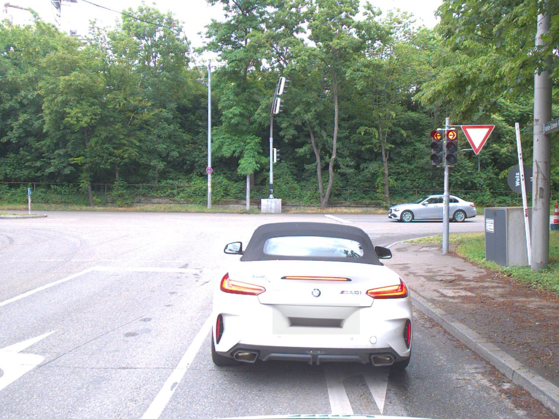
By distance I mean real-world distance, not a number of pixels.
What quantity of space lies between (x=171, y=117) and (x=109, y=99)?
5108mm

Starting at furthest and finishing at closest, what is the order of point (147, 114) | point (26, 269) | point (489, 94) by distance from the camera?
point (147, 114)
point (489, 94)
point (26, 269)

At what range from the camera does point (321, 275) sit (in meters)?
4.61

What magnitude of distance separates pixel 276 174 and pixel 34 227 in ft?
64.7

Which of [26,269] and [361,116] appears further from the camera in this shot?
[361,116]

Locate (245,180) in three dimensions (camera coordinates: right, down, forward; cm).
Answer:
(-265, -214, 4353)

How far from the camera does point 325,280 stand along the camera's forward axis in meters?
4.60

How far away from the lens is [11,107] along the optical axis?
1541 inches

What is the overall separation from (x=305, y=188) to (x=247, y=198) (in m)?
4.45

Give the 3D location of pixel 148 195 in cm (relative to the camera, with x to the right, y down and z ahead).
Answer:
(-950, -95, 4134)

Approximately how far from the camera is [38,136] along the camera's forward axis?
140 feet

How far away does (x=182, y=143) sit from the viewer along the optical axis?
146 feet

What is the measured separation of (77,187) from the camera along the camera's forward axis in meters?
41.4

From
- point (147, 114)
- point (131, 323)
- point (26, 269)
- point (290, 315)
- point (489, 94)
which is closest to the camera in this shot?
point (290, 315)

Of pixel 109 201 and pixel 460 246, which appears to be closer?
pixel 460 246

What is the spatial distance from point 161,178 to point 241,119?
8309 millimetres

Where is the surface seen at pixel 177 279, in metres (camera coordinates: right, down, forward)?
(-1.92, 1.27, 10.75)

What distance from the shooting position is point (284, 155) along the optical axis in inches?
1722

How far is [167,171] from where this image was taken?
1710 inches

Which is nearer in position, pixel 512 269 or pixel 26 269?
pixel 512 269

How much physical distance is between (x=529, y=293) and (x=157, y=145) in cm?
3420

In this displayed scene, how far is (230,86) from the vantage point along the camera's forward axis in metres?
39.9

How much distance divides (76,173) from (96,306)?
35136 millimetres
